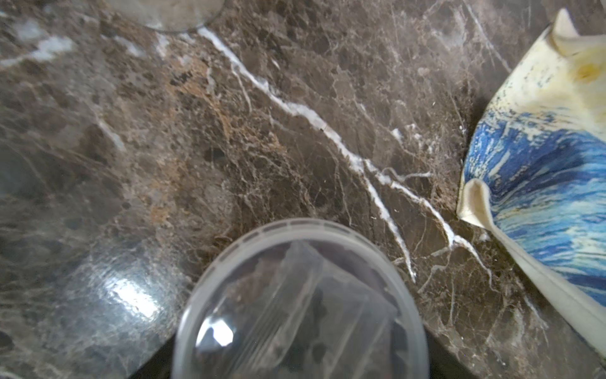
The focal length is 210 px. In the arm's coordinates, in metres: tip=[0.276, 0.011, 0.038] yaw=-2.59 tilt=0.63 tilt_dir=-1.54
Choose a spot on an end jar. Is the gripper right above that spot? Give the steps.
End jar: at (300, 305)
Spot straight below the gripper: (283, 285)
Offset right in the picture ≈ -0.011 m (as if seen from straight overhead; perspective puts the point's pixel right of the landing spot)
Offset up in the picture ≈ 0.018 m (as if seen from straight overhead; perspective puts the point's pixel below the landing spot)
Picture right, in the arm's axes = (cos(yaw), sin(yaw)) = (cos(-2.59), sin(-2.59)) = (-0.852, -0.524)
Picture up, in the arm's axes = (-sin(yaw), cos(yaw)) = (0.524, -0.852)
Move = offset right * picture right + offset up * picture up = -0.011 * (-0.852, -0.524) + 0.018 * (0.524, -0.852) = (0.019, -0.010) m
New position = tip + move = (0.276, 0.011) + (0.019, -0.010) = (0.295, 0.001) m
Distance to move = sqrt(0.019^2 + (-0.010)^2) = 0.021 m
Lined up (within 0.02 m)? 0.021 >= 0.02, so no
